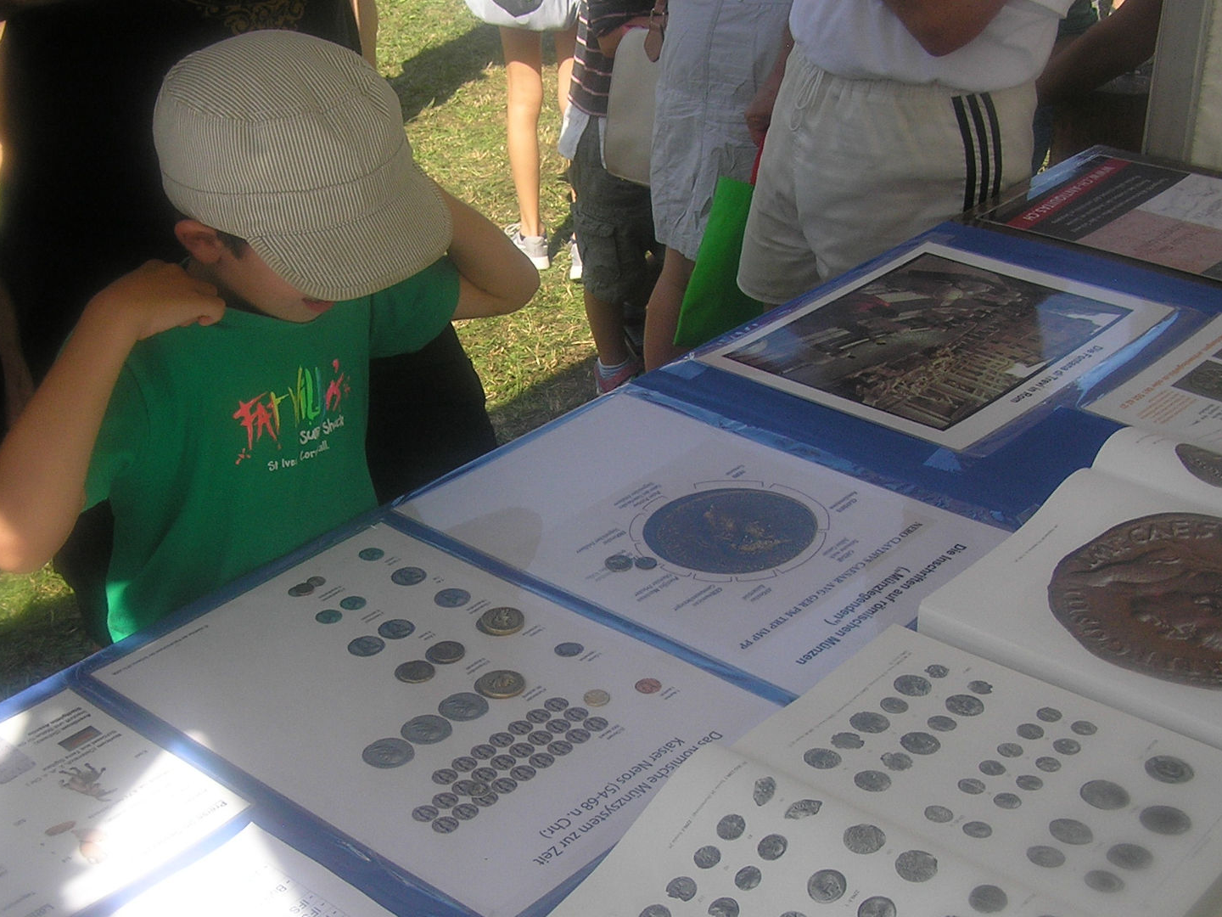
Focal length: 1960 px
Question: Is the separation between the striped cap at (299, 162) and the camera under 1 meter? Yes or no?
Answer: no

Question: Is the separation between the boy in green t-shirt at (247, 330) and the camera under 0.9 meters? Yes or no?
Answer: no

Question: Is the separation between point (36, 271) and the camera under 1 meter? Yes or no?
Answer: no

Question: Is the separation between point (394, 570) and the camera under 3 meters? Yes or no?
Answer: yes

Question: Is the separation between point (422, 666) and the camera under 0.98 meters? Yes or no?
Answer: no

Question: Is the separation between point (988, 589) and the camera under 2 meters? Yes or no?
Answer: yes

